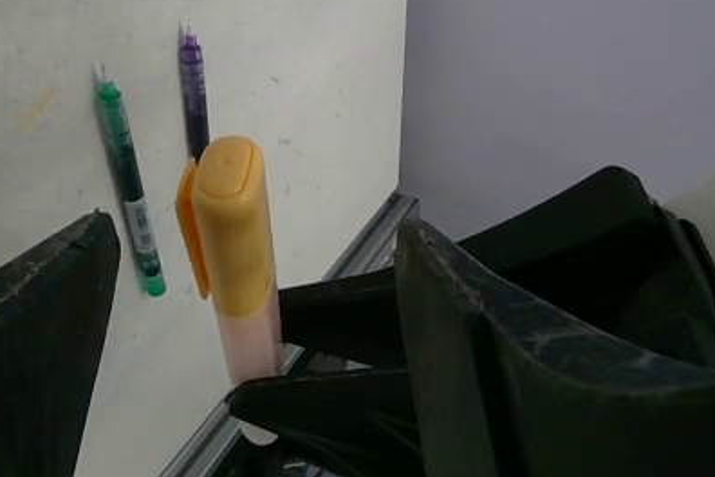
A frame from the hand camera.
how far till the fingertips are even with the purple pen seen at (190, 47)
Reply in plain English.
Projected onto the approach axis, the distance from the fingertips to the purple pen seen at (190, 47) comes to 170 mm.
Is the gripper currently to the right of the purple pen seen at (190, 47), so that it must move left?
Yep
fingertips to the green pen seen at (109, 102), forward component along the tool axis only? Reply in plain English.
Moving straight along its axis, the tool tip reaches the level of the green pen seen at (109, 102) after 119 mm.
For alignment with the green pen seen at (109, 102), would you move the gripper left or right? Reply in plain English.
Horizontally, the green pen seen at (109, 102) is offset from the gripper to the left.
Relative to my fingertips, how far to the side is the yellow-orange cap seen at (222, 201)? Reply in plain English.
For the fingers to line up with the yellow-orange cap seen at (222, 201), the hand should shift 6 mm left.
